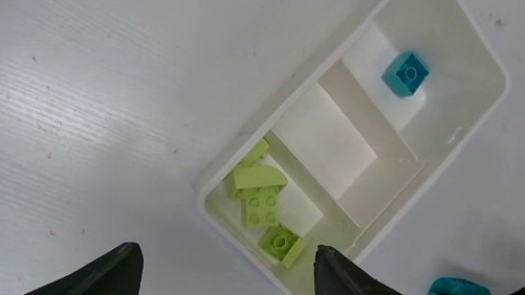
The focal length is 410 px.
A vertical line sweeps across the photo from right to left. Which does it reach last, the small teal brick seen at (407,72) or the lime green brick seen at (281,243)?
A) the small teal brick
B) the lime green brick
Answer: B)
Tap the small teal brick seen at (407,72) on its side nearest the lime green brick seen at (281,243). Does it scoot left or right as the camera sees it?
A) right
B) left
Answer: A)
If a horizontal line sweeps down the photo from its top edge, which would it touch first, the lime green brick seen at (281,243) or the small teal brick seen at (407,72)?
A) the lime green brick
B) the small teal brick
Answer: B)
